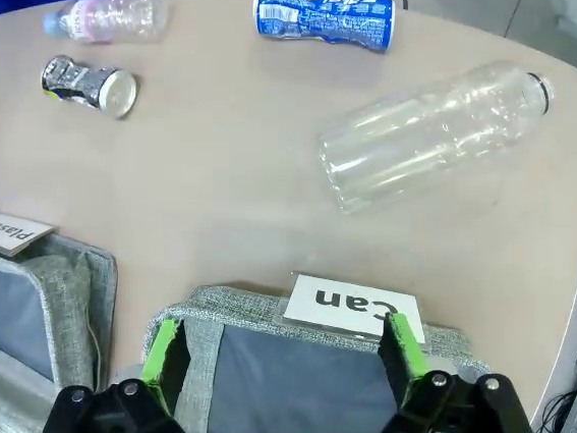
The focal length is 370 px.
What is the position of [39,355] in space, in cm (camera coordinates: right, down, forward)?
(-31.7, 17.6, 36.8)

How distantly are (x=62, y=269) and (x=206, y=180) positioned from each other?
163 millimetres

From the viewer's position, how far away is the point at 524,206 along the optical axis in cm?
30.8

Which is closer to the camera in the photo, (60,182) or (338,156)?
(338,156)

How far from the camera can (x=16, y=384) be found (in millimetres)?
364

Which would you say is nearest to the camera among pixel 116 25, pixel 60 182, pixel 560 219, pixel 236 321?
pixel 236 321

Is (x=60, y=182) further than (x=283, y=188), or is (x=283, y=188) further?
(x=60, y=182)

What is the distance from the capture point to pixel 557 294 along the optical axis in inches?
11.87

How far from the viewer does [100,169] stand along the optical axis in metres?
0.364

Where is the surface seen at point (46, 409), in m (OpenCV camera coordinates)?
(-0.303, 0.242, 0.345)

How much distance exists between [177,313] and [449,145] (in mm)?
278

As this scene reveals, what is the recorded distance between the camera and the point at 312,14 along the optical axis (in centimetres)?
29.2

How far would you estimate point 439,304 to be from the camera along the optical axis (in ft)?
1.044

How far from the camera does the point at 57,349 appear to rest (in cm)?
26.4

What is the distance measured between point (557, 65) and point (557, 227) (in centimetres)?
17.8

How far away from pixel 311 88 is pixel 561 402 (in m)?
1.583

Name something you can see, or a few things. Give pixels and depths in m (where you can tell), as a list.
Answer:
- dark liner (288, 386): 0.329 m
- square grey fabric basket (248, 310): 0.271 m
- large clear plastic bottle (430, 132)
- tan table (238, 194): 0.343 m

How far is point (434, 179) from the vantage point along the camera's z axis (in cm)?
32.1
